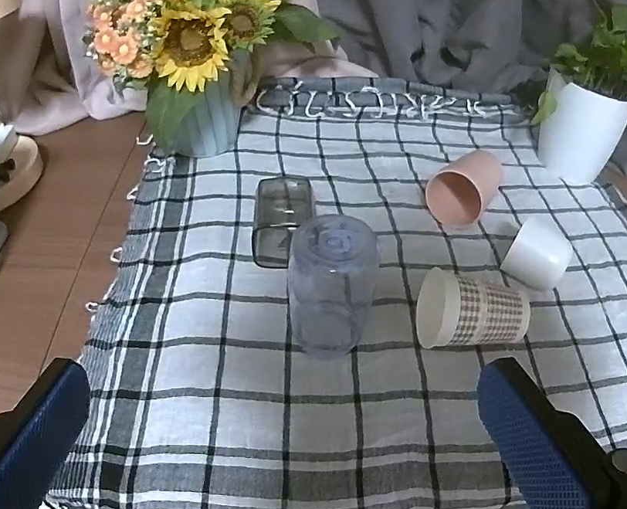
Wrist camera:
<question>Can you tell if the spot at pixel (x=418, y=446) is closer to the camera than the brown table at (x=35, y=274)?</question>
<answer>Yes</answer>
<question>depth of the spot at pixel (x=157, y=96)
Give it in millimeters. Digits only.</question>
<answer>507</answer>
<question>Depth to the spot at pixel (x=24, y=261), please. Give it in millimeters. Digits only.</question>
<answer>482</answer>
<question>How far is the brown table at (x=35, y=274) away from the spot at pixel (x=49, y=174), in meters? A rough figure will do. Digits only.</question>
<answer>0.21</answer>
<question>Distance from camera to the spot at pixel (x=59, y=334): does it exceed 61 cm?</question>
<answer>No</answer>
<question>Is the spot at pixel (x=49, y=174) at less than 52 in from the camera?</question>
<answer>Yes</answer>
